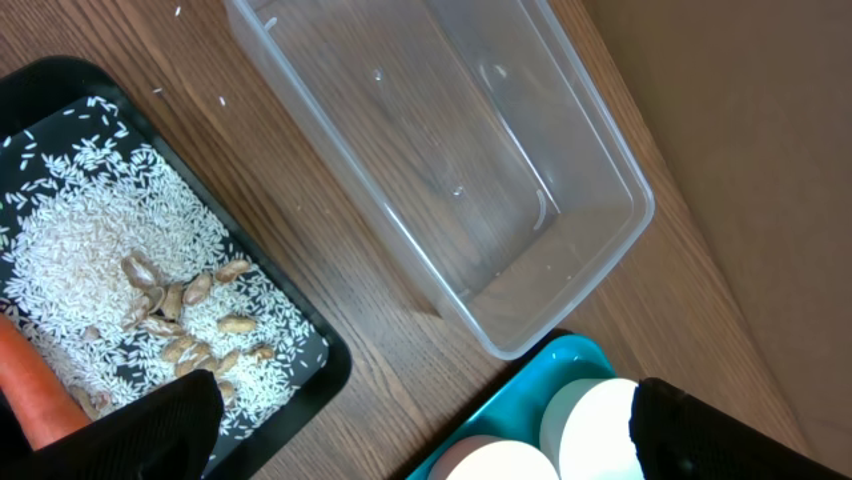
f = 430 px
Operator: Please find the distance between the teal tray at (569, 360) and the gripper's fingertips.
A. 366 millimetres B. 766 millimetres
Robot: A
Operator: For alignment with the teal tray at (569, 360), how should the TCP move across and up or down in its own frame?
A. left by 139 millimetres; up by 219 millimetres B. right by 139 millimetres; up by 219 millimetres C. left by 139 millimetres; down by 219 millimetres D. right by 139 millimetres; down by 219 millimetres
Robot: D
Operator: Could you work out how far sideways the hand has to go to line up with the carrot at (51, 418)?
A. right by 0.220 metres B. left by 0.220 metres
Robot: B
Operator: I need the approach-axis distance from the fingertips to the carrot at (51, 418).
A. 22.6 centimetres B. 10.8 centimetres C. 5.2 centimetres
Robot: B
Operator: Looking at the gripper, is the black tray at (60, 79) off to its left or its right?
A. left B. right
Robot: A
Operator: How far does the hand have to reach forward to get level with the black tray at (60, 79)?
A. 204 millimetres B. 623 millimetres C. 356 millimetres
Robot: A
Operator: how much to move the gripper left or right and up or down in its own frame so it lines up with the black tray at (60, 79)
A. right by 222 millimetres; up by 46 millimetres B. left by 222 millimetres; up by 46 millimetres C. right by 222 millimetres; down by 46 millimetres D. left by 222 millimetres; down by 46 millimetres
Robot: B
